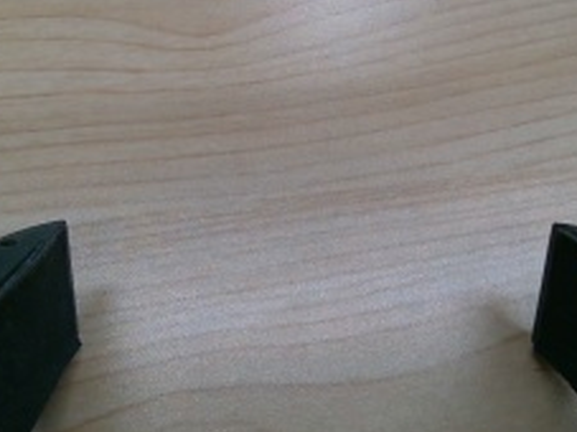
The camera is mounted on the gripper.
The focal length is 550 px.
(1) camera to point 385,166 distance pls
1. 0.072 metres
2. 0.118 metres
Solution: 2. 0.118 metres
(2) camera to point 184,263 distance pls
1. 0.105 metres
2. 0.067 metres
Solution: 1. 0.105 metres
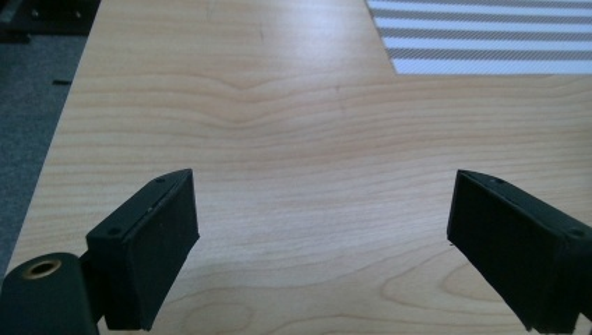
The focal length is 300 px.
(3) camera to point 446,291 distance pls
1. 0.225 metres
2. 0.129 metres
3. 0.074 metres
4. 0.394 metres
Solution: 2. 0.129 metres
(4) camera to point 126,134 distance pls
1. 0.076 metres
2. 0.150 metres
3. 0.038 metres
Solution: 2. 0.150 metres
